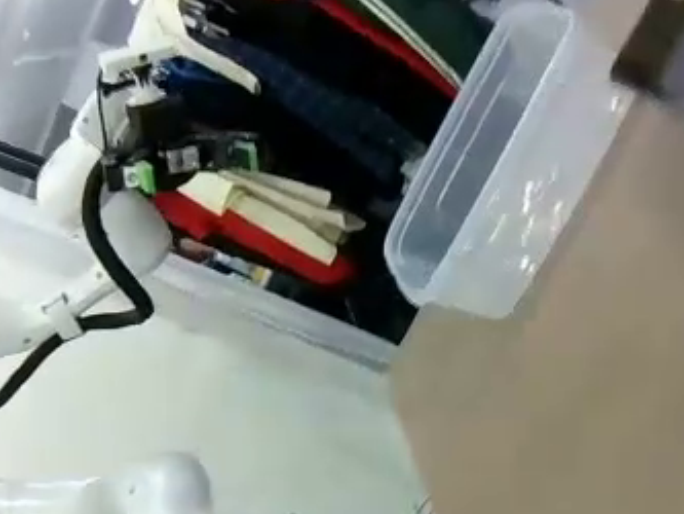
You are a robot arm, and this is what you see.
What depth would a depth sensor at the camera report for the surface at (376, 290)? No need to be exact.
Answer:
242cm
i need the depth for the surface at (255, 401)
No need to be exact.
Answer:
200cm
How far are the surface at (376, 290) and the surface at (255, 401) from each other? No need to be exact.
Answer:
61cm
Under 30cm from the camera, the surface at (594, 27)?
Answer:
no
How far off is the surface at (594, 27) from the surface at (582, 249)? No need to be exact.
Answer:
33cm
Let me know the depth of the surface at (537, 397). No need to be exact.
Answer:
63cm
